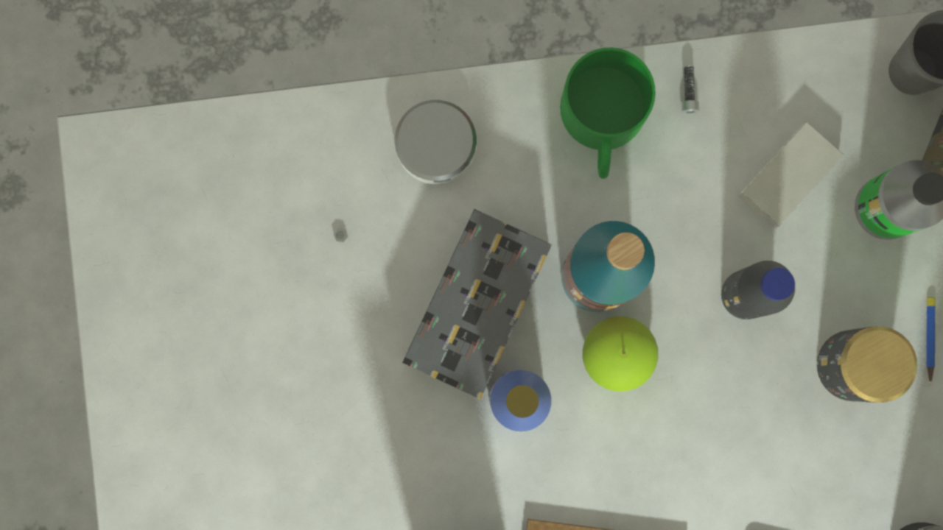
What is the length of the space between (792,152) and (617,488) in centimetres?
39.3

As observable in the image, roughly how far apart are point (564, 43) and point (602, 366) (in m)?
0.99

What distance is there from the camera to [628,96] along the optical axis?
1.52 metres

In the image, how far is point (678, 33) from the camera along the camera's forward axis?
2312 mm

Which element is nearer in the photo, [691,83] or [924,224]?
[924,224]

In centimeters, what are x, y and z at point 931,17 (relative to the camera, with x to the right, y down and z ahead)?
(45.3, -24.4, 142.1)

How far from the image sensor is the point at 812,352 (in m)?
1.50

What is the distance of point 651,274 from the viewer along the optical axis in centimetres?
131.9

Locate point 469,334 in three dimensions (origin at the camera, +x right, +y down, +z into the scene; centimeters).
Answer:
(-0.2, 7.0, 144.4)

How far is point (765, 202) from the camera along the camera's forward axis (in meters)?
1.49

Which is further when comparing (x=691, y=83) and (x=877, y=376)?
(x=691, y=83)

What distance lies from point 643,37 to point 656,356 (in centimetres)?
97.9

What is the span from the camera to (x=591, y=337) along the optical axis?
4.765 ft

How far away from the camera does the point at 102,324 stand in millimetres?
1509

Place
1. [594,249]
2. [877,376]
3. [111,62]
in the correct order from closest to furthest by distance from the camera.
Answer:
[594,249], [877,376], [111,62]

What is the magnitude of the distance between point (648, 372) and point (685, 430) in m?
0.09

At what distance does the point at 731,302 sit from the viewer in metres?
1.46
